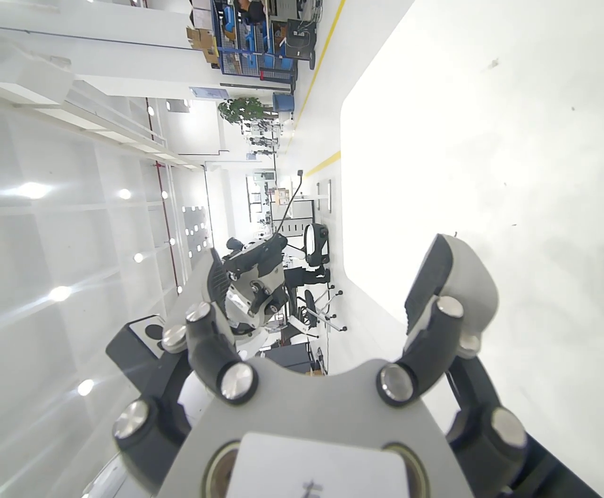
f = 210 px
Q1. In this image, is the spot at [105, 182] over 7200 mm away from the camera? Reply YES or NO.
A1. NO.

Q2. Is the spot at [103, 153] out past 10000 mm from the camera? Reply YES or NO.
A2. NO.

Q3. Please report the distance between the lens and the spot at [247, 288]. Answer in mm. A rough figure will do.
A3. 227 mm.

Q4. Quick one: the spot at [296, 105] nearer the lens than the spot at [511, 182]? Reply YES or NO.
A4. NO.

